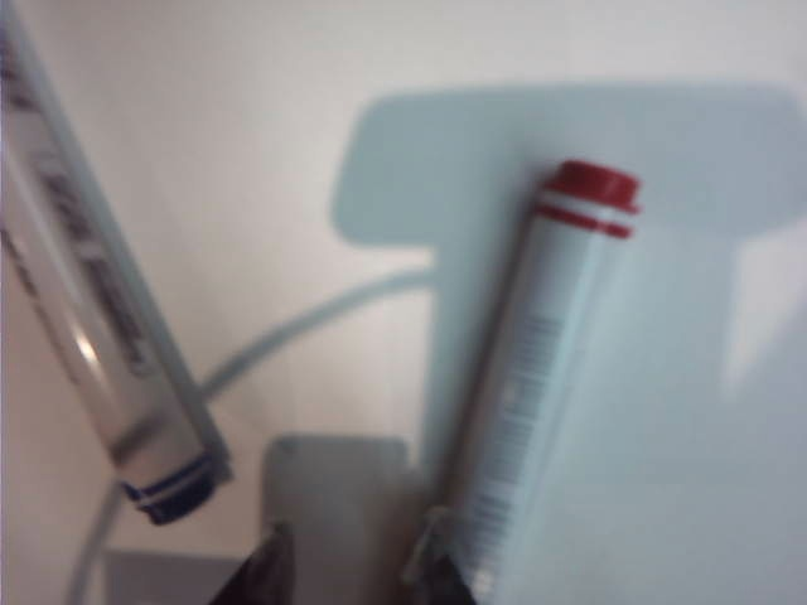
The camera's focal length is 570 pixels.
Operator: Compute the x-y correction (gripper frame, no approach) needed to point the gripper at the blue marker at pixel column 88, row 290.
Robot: It's 50 mm to the left and 28 mm up in the gripper's frame.
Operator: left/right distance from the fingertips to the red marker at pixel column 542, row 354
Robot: Just about 31 mm to the right.
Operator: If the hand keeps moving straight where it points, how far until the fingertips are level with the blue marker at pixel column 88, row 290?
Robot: 27 mm from the fingertips.
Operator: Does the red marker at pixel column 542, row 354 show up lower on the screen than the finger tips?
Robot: No.
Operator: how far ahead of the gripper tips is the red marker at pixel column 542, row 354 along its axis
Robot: 18 mm more.
